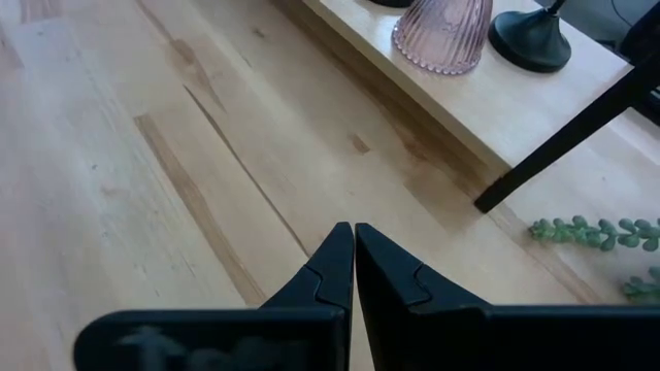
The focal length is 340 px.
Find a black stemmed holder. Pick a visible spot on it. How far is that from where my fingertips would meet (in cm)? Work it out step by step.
Where the fingertips would meet: at (361, 241), depth ≈ 10.9 cm
Black stemmed holder: at (526, 36), depth ≈ 25.5 cm
Ahead = object depth - fingertip depth = 25.5 - 10.9 = 14.6 cm
Right of the fingertips ≈ 14.1 cm
Down from the fingertips ≈ -13.2 cm
Distance = √(ahead² + right² + down²) = √(14.6² + 14.1² + (-13.2)²) = 24.2 cm
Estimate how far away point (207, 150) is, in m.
0.230
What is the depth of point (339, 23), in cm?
25.9
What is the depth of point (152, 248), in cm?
19.0
